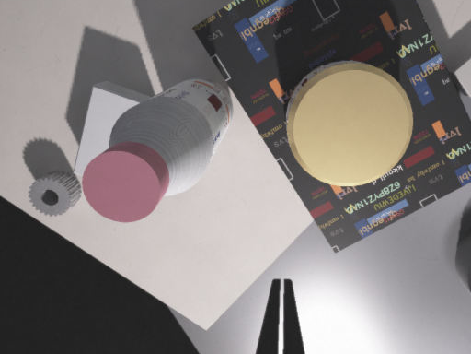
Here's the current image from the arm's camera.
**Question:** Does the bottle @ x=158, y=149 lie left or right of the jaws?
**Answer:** left

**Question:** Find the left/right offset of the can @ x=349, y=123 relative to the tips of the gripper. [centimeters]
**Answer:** 4.2 centimeters to the right

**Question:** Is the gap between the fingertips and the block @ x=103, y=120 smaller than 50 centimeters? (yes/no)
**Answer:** yes

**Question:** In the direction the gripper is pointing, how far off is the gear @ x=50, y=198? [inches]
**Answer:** around 7.4 inches

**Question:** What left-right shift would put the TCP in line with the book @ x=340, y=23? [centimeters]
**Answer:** 3.9 centimeters to the right

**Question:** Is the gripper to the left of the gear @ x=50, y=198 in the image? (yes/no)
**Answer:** no

